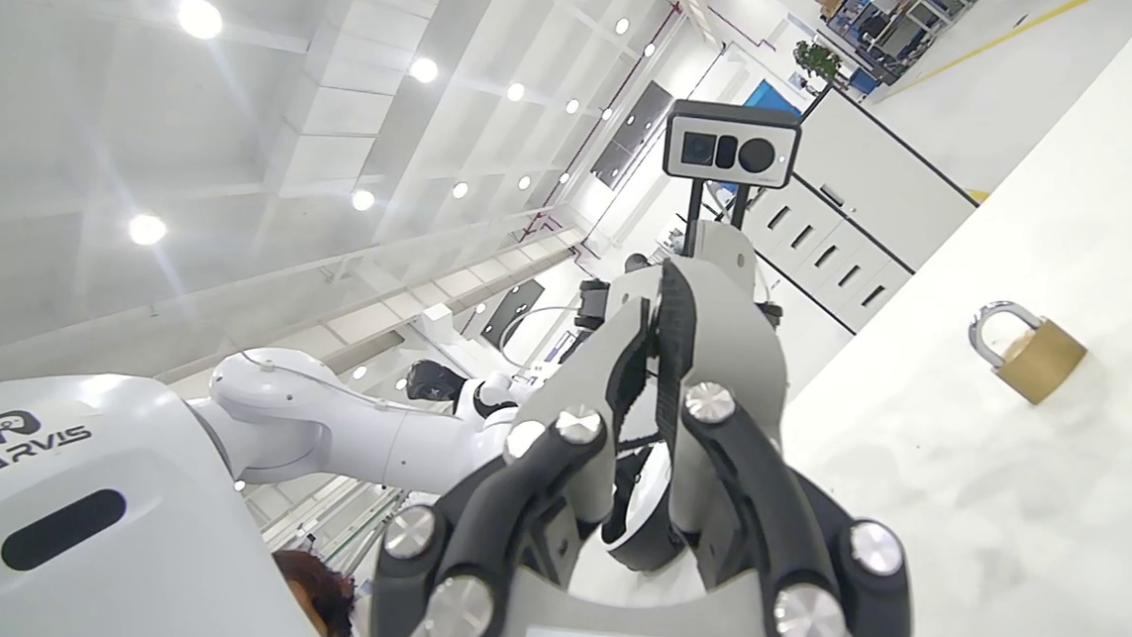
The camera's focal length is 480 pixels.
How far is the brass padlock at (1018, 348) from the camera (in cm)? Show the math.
Physical span: about 4.3 cm
Edges: (997, 377), (1043, 318)
Apparent span = sqrt((1043 - 997)^2 + (377 - 318)^2) = 75 px
Distance from the camera = focal length * physical span / apparent span = 480 * 4.3 / 75 = 27.5 cm
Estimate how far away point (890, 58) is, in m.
4.993
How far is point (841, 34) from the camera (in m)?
4.860
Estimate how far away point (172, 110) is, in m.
2.697
